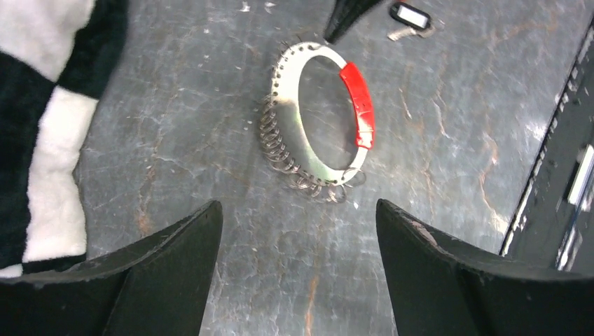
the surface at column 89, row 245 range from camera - 26.7 cm
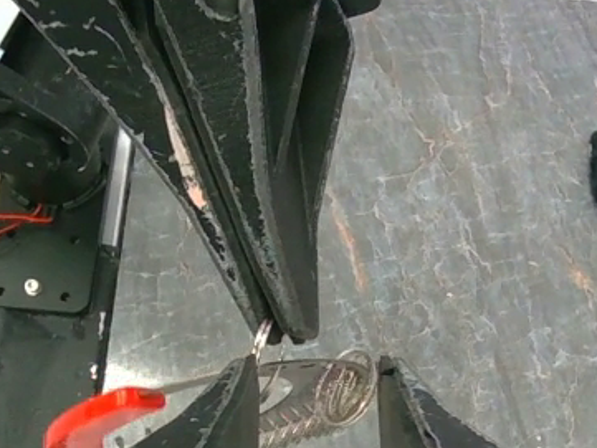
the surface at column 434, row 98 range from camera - 57.3 cm
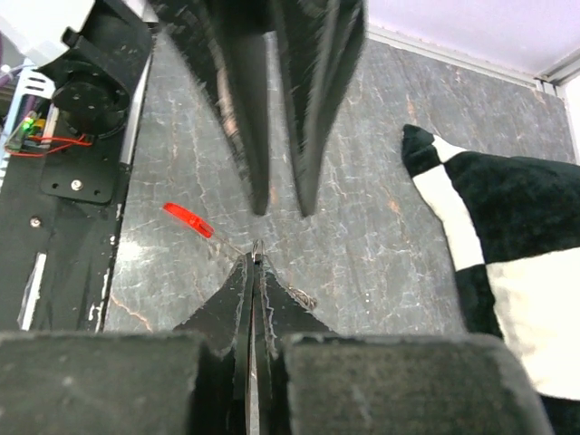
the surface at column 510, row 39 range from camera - 71.1 cm
